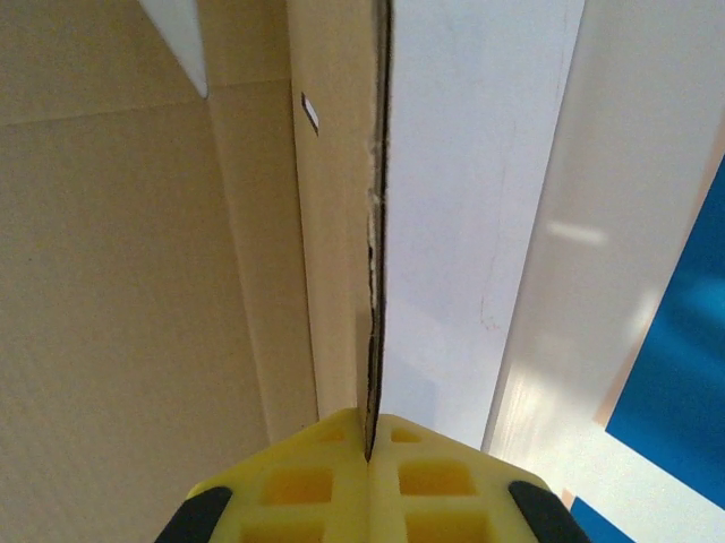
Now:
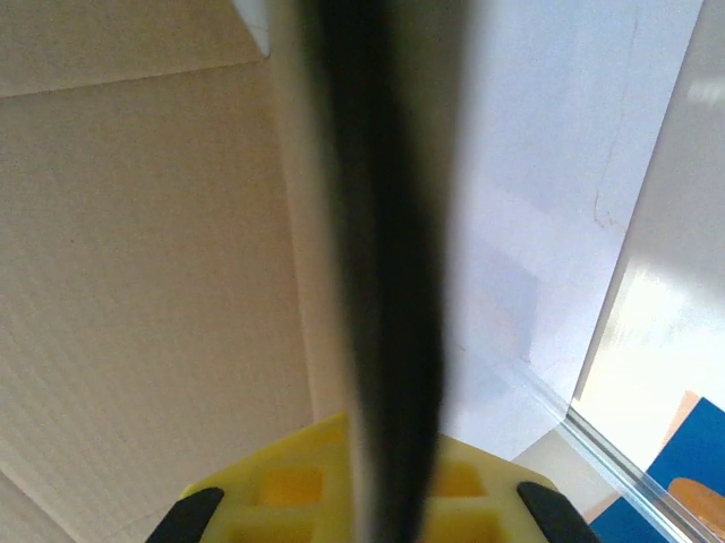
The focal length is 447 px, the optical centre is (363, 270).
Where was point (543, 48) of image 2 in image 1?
[440, 174]
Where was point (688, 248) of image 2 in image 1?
[554, 353]
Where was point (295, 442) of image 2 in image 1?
on the gripper
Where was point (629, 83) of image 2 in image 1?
[502, 212]
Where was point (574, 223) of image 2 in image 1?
[465, 321]
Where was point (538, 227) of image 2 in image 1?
[436, 320]
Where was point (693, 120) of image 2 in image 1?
[550, 250]
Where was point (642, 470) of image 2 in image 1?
out of view
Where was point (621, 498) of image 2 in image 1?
out of view
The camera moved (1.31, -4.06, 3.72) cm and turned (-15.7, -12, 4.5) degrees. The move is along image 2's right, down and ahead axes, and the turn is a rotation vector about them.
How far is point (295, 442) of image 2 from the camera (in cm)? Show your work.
In image 1: it moves with the camera, so can't triangulate
Depth by eye ≈ 7.7 cm
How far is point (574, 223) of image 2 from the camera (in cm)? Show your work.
In image 1: (465, 321)
Lens distortion: small
Without the rotation = (465, 321) rotated by (15.7, 12, -4.5) degrees = (571, 184)
Disparity in y = 184 - 223 = -39 px
Pixels from centre = 184 - 270 = -86 px
Depth = (focal length × move down - pixels from centre × move ahead) / disparity = (447 × (-4.06) - (-86) × 3.72) / (-39) = (-1814.82 - (-319.92)) / (-39) = -1494.9 / (-39) = 38.3 cm
